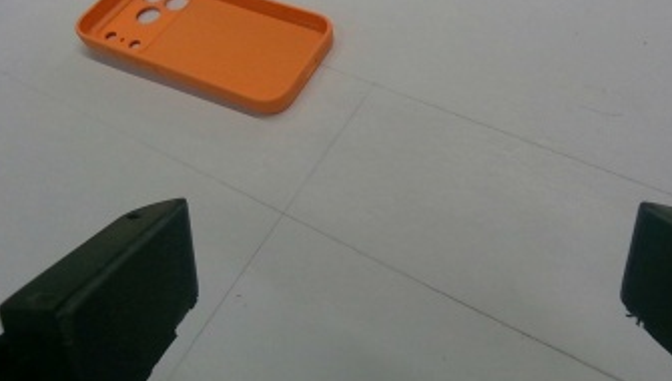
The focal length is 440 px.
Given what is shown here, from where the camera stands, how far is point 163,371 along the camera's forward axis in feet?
0.617

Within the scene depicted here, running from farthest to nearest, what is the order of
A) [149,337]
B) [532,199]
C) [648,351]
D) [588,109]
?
[588,109]
[532,199]
[648,351]
[149,337]

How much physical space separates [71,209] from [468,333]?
206 millimetres

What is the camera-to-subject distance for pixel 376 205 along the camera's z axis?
0.213 meters

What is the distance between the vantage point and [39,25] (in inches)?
12.23

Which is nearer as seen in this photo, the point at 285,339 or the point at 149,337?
the point at 149,337

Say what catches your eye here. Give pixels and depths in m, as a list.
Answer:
- case [207,37]: 0.282 m

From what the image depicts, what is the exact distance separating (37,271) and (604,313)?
0.854ft

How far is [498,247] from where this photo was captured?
0.195 m

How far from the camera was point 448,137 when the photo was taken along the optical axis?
22.6 centimetres

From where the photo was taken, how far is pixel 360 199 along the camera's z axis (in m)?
0.216

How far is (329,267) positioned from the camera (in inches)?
7.90

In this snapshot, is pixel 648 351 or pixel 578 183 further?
pixel 578 183

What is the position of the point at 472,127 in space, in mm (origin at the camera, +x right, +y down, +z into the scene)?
(73, -34, 228)

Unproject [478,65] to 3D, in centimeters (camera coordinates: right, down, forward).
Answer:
(8.3, -7.3, 24.8)

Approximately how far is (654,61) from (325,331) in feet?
0.767

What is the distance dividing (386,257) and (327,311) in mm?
36

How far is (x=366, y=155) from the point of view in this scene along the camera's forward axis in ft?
0.746
